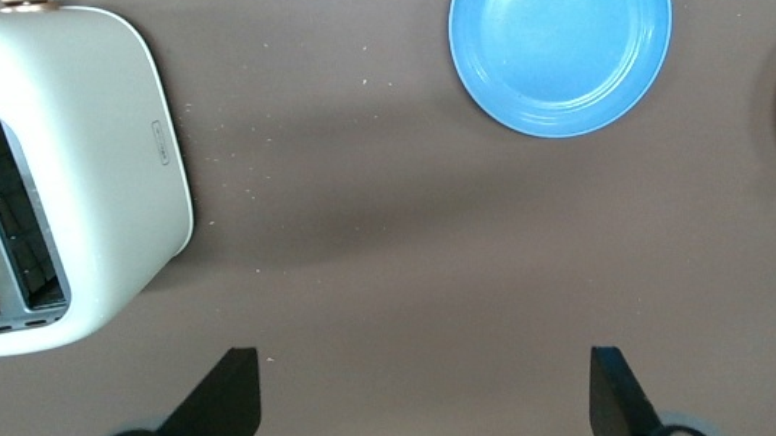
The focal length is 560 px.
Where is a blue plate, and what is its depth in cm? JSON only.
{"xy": [561, 22], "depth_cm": 50.3}
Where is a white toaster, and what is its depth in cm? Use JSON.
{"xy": [97, 157], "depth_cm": 37.3}
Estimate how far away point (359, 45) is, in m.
0.50
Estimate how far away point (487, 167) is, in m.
0.54
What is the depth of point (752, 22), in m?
0.53
